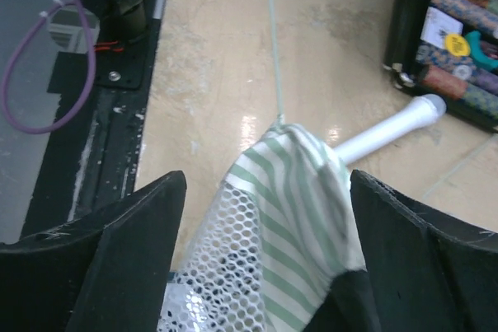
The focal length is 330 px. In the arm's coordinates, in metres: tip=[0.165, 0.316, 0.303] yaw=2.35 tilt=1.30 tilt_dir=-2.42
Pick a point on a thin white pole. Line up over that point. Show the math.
Thin white pole: pixel (272, 35)
Going straight down, the gripper lands at: (238, 219)
Error right in the image ≈ 0.062 m
Error up in the image ≈ 0.328 m
Image right, in the arm's axes = (cos(yaw), sin(yaw)) = (cos(2.35), sin(2.35)) = (-0.703, 0.711)
Image up, in the arm's axes = (-sin(yaw), cos(yaw)) = (-0.711, -0.703)
Move = error right × image right + error up × image up = 0.062 × (-0.703, 0.711) + 0.328 × (-0.711, -0.703) = (-0.277, -0.187) m
Goal = tip + move = (0.165, 0.316) + (-0.277, -0.187) = (-0.112, 0.129) m
Length of the move = √((-0.277)² + (-0.187)²) = 0.334 m
Lined up before moving (within 0.02 m)? 0.334 ≥ 0.02, so no
